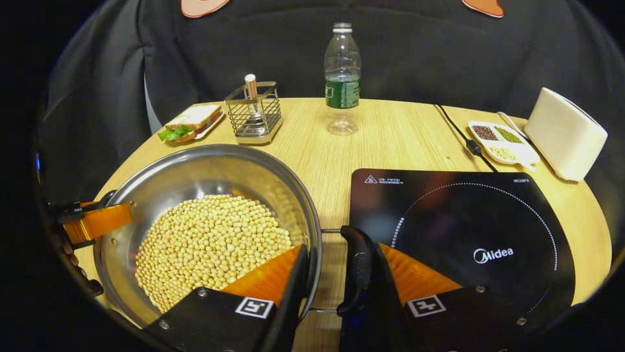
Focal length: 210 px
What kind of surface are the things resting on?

They are on a light wood-coloured table.

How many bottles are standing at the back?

There is one bottle.

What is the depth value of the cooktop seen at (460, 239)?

about 148 millimeters

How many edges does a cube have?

A cube has twelve edges.

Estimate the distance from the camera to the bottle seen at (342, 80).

about 309 millimeters

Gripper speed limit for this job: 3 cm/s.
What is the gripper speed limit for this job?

3 cm/s

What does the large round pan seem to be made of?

It seems to be made of shiny metal, probably stainless steel.

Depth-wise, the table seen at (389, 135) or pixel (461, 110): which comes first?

the table seen at (389, 135)

